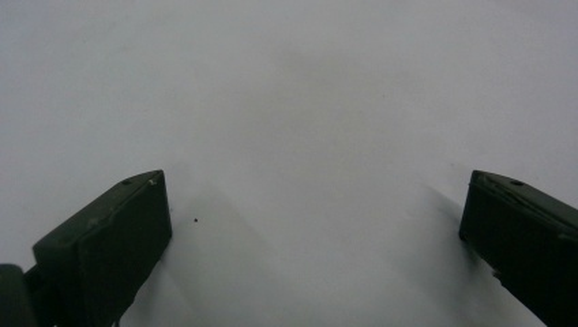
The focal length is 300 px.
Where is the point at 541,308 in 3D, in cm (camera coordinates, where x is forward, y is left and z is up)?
(6.2, -5.3, -3.0)

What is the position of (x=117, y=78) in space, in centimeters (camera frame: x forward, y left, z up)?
(12.4, 7.2, 3.6)

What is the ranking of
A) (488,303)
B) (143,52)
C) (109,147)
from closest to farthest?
(488,303) → (109,147) → (143,52)

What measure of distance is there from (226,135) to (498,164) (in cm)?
10.0

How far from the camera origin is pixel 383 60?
128 mm

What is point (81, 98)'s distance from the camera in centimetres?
12.0

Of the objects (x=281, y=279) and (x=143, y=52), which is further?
(x=143, y=52)

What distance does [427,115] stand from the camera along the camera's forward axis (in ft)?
0.380

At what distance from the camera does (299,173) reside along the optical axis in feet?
0.345

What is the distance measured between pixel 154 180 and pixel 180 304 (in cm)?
3.9

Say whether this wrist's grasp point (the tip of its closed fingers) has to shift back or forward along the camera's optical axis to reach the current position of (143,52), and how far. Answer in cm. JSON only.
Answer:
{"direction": "forward", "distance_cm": 1.8}

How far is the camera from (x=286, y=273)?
0.091m

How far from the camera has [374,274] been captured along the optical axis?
9.1cm

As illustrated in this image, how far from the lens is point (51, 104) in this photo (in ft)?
0.390

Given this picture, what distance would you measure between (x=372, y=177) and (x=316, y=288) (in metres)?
0.042

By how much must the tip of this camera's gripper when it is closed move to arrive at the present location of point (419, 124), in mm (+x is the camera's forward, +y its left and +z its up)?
(2, -42, 21)

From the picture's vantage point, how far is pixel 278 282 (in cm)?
9.0

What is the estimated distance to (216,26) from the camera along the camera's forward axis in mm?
137

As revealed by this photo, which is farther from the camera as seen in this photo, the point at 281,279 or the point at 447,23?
the point at 447,23

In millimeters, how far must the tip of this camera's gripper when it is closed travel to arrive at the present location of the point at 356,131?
25

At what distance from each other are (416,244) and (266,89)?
0.080 meters

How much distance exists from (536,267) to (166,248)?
0.097 m

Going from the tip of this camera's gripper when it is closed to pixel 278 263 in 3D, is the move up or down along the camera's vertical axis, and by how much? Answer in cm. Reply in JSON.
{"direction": "down", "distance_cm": 2.5}

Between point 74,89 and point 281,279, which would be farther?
point 74,89

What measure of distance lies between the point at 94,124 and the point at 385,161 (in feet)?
0.365

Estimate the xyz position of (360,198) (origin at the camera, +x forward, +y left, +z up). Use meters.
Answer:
(0.101, -0.025, -0.012)

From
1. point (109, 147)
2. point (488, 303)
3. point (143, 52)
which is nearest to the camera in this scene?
point (488, 303)
